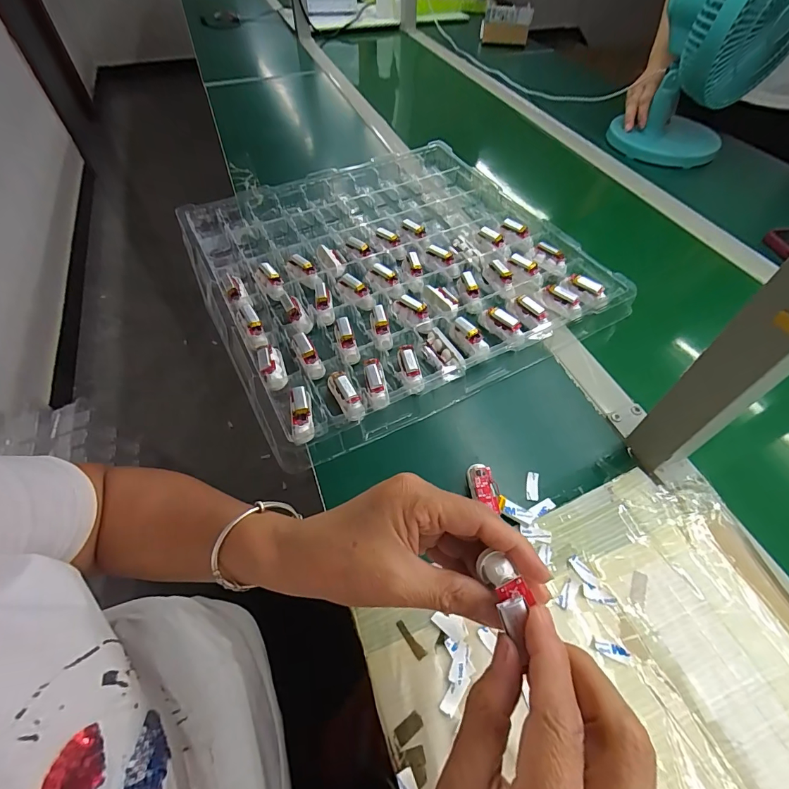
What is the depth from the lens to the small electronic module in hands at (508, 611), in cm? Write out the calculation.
Edges: (477, 559), (527, 660)
True size parallel to the image plane ≈ 5.7 cm
Size in the image = √((527 - 477)² + (660 - 559)²) = 113 px
Focal length ≈ 400 px
Depth = focal length · true size / size in the image = 400 · 5.7 / 113 = 20.2 cm
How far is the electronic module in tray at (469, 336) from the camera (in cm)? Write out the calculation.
Edges: (457, 317), (480, 355)
True size parallel to the image plane ≈ 5.0 cm
Size in the image = √((480 - 457)² + (355 - 317)²) = 44 px
Depth = focal length · true size / size in the image = 400 · 5.0 / 44 = 45.5 cm
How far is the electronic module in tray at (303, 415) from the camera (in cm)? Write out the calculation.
Edges: (297, 386), (305, 443)
True size parallel to the image plane ≈ 5.8 cm
Size in the image = √((305 - 297)² + (443 - 386)²) = 58 px
Depth = focal length · true size / size in the image = 400 · 5.8 / 58 = 40.0 cm
